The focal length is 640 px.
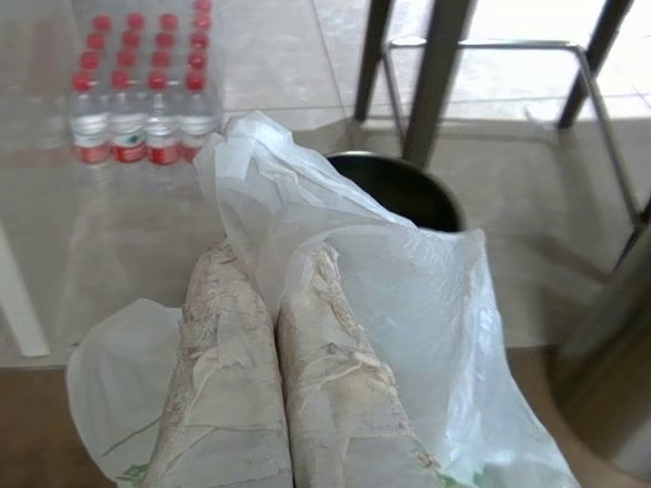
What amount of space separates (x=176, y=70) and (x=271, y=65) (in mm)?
450

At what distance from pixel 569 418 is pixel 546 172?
0.525m

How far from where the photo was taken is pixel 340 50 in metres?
1.524

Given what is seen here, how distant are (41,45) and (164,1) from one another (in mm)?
370

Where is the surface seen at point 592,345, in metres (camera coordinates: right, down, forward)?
(0.319, 0.126, 0.840)

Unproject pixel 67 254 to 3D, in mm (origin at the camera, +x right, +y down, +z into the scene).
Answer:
(-409, 16, 970)

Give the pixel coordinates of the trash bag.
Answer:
[437,328]

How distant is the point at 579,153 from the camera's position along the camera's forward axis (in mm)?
1309

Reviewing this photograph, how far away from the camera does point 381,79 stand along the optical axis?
1.424 m

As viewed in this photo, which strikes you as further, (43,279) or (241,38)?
(241,38)

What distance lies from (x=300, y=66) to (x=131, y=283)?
27.86 inches

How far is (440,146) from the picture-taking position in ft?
4.239

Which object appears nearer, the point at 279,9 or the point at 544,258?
the point at 544,258

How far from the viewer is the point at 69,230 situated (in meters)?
0.991

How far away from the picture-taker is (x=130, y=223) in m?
1.067

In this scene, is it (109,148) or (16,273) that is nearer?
(16,273)

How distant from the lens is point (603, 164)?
4.236ft

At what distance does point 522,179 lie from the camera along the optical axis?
1242 mm
